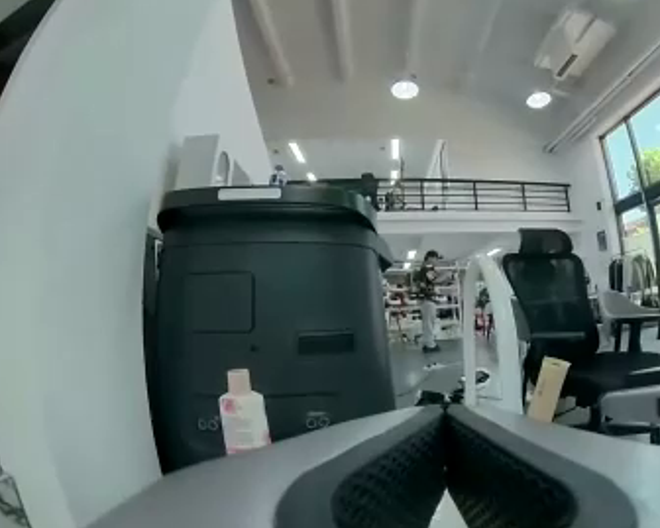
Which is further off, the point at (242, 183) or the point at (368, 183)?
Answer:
point at (368, 183)
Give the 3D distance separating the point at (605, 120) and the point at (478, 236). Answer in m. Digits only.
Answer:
3.52
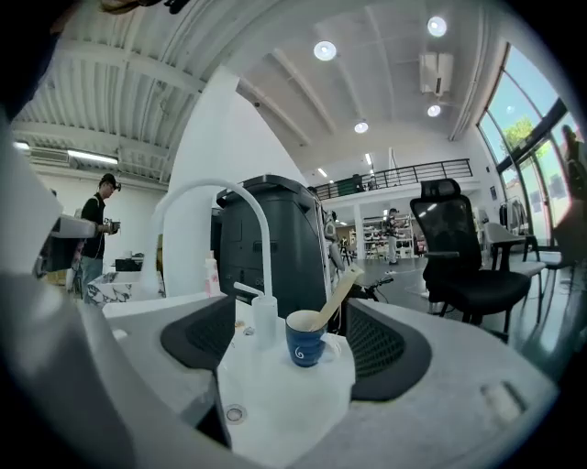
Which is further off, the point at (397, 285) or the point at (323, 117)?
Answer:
point at (323, 117)
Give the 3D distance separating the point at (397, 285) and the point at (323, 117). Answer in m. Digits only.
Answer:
5.95
